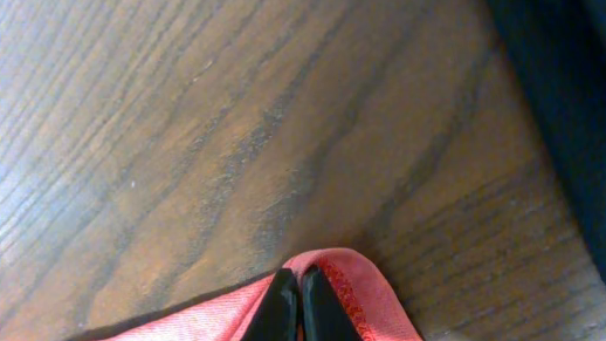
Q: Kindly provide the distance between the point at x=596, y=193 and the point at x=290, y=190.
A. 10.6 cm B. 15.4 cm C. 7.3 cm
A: C
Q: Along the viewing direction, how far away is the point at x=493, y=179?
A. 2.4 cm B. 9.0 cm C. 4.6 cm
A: B
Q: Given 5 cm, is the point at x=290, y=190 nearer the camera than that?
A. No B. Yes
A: A
